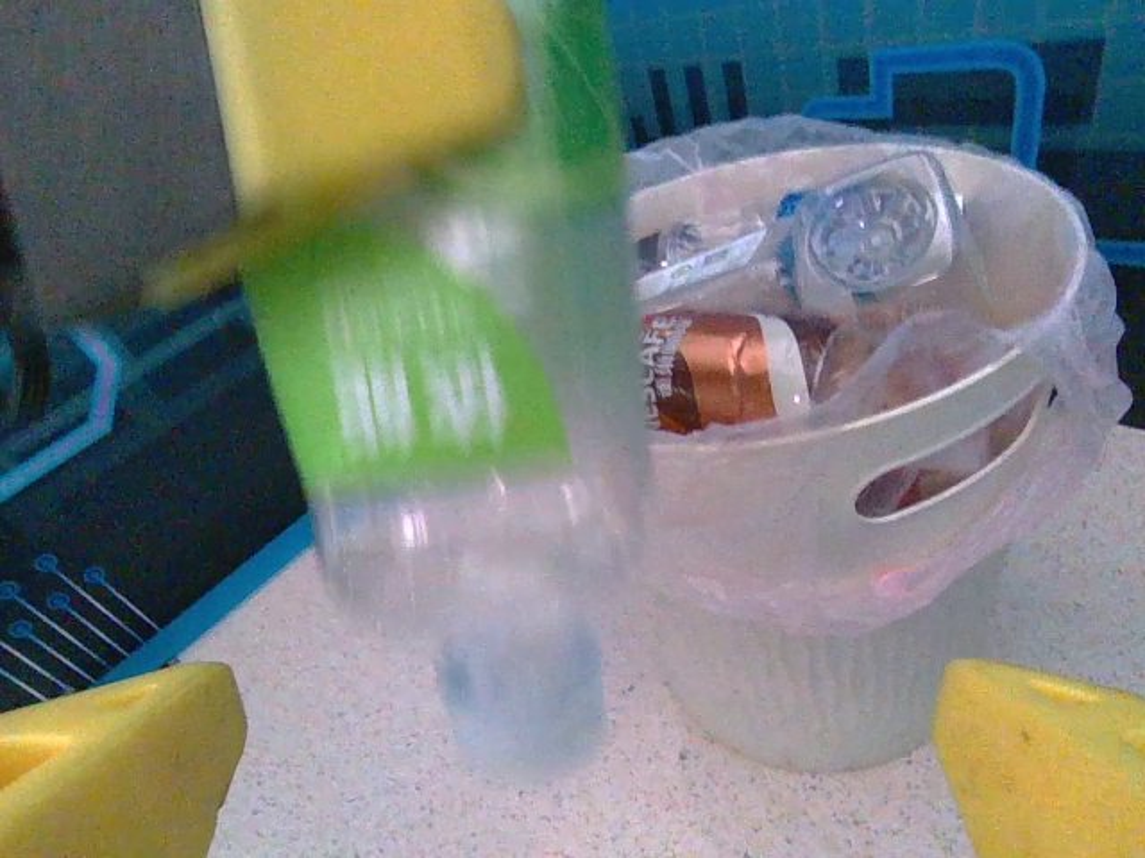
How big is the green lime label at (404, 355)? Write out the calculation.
True span ~ 3.8 cm
Endpoints: (374, 227), (433, 479)
Apparent span = sqrt((433 - 374)**2 + (479 - 227)**2) = 259 px
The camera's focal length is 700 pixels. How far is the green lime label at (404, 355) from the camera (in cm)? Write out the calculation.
Depth = focal length * true span / apparent span = 700 * 3.8 / 259 = 10.3 cm
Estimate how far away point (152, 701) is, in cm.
7.6
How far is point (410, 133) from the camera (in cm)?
8.9
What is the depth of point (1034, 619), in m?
0.462
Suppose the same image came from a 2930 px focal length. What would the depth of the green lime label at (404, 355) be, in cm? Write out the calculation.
Depth = focal length * true span / apparent span = 2930 * 3.8 / 259 = 43.0 cm
